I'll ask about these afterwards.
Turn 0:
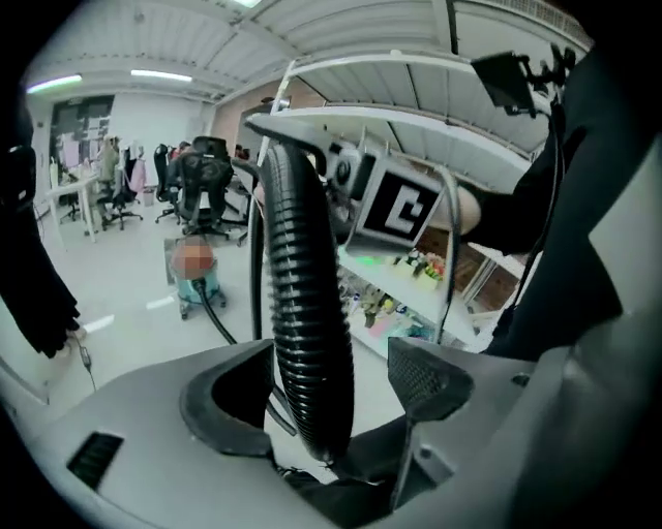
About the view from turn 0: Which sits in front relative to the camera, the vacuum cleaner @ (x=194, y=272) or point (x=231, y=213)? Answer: the vacuum cleaner @ (x=194, y=272)
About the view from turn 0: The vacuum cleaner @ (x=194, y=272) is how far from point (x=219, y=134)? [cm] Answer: 424.2 cm
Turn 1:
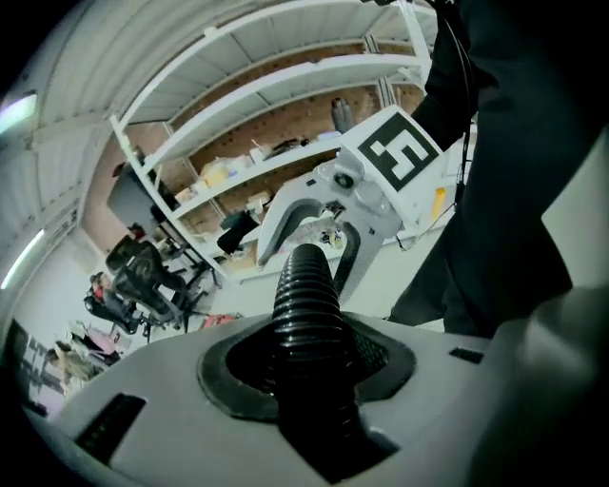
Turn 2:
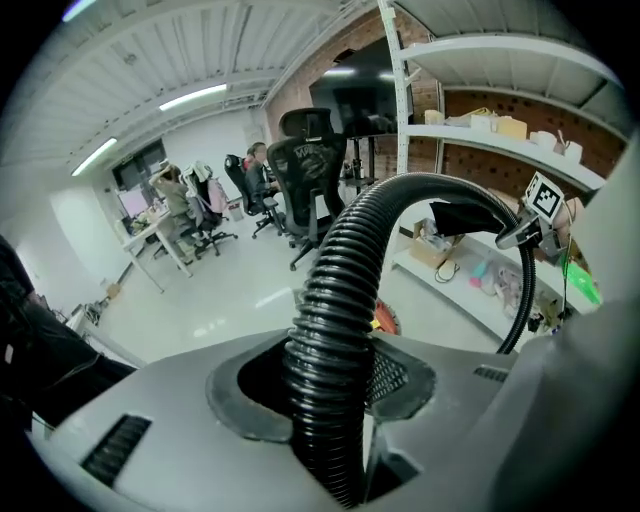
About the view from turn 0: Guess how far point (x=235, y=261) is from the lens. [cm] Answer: 151.7 cm
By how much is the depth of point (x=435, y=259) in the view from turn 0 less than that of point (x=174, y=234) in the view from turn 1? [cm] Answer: 46.4 cm
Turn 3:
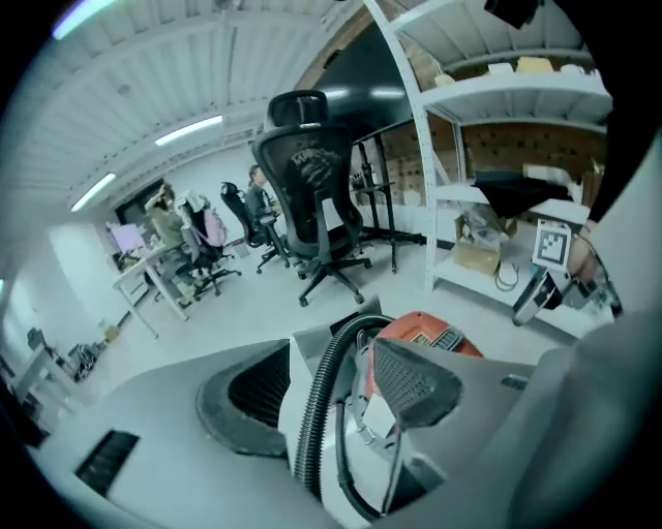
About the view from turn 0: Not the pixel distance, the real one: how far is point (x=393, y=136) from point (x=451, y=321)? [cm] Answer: 118.4 cm
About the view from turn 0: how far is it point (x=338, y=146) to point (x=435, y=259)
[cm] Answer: 108.6 cm
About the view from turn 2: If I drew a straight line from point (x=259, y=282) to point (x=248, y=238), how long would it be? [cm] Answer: 100.9 cm
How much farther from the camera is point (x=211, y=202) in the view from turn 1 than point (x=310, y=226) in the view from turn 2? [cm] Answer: 39.0 cm
